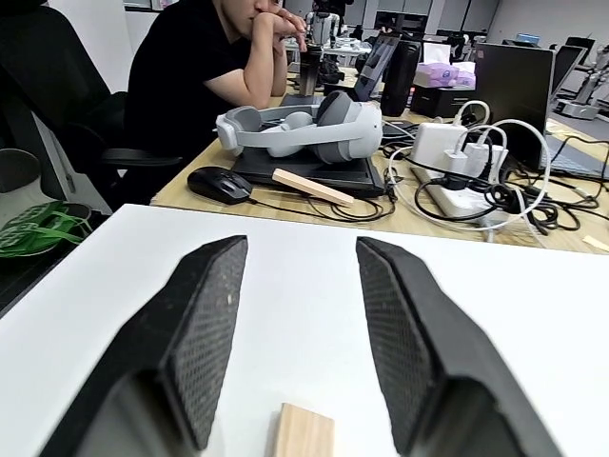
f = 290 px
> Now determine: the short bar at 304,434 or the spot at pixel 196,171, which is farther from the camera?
spot at pixel 196,171
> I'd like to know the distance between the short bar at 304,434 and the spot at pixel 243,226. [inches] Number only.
9.6
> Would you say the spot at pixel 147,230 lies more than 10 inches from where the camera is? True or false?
True.
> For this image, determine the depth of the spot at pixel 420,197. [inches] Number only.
18.8
